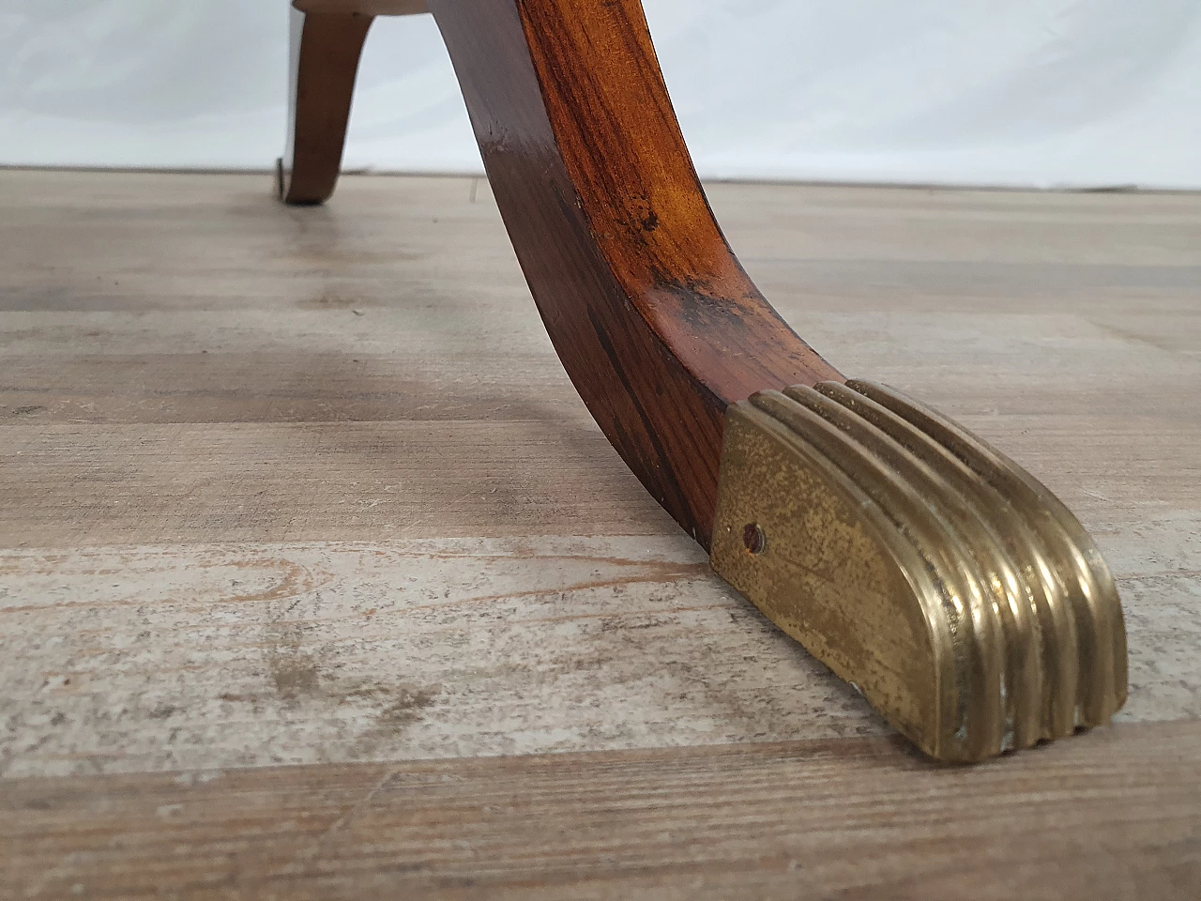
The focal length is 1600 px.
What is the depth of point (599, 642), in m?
0.218
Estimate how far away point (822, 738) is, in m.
0.205
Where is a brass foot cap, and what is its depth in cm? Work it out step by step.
Position in the image: (918, 569)
Edges: (727, 417), (1109, 716)
Size in the image = sqrt((1109 - 727)^2 + (716 - 417)^2) = 485 px
True size ≈ 6.2 cm
Depth = focal length * true size / size in the image = 1600 * 6.2 / 485 = 20.5 cm
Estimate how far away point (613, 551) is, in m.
0.237
